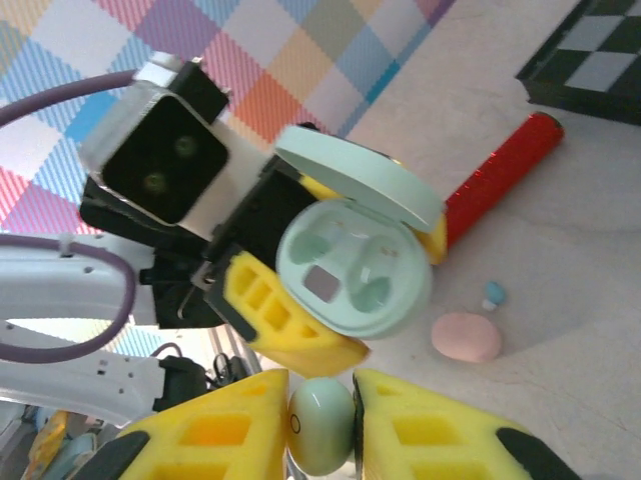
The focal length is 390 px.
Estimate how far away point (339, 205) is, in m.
0.142
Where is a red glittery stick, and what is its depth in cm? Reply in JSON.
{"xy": [537, 137], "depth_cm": 38.1}
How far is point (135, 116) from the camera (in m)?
0.135
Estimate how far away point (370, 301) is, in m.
0.120
